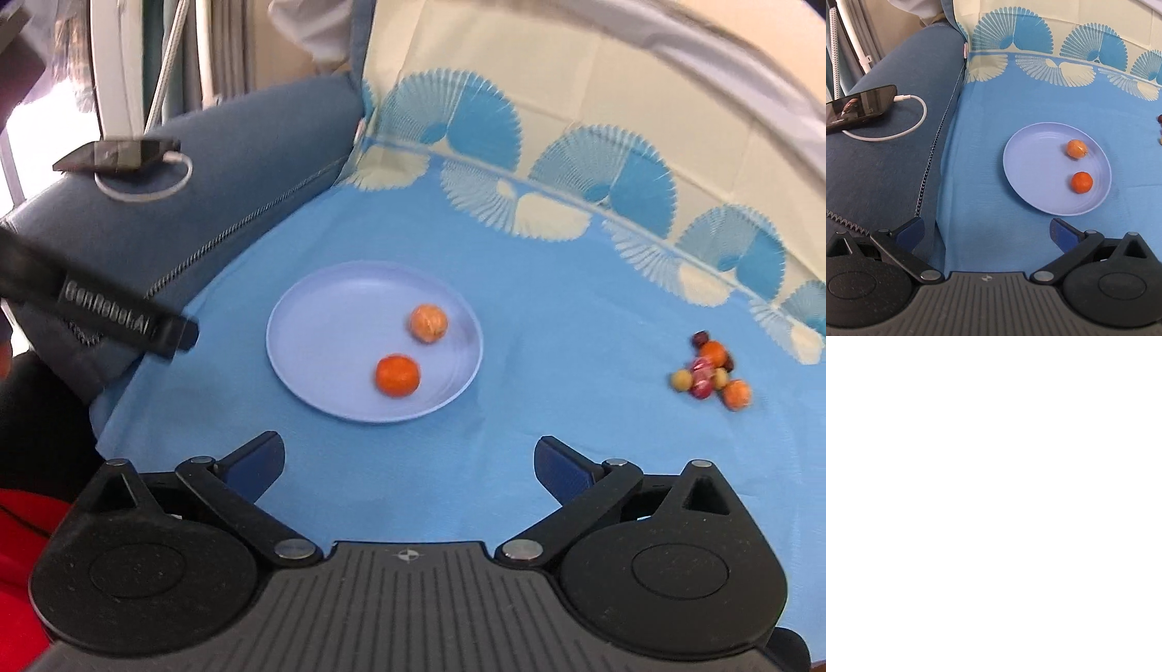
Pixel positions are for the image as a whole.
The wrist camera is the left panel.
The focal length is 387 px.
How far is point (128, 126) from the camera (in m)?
0.754
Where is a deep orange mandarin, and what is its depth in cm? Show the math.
Location: (397, 375)
Edges: (374, 372), (420, 380)
Size in pixels = sqrt((420 - 374)^2 + (380 - 372)^2) = 47 px
Real size: about 3.8 cm
Distance = focal length * real size / size in pixels = 387 * 3.8 / 47 = 31.3 cm
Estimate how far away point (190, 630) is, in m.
0.034
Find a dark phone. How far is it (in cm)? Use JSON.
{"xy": [119, 152], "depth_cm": 28.0}
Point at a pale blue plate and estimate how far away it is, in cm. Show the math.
Location: (331, 321)
Edges: (266, 336), (483, 348)
Size in pixels = sqrt((483 - 266)^2 + (348 - 336)^2) = 217 px
Real size: about 19.9 cm
Distance = focal length * real size / size in pixels = 387 * 19.9 / 217 = 35.5 cm
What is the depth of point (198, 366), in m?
0.322
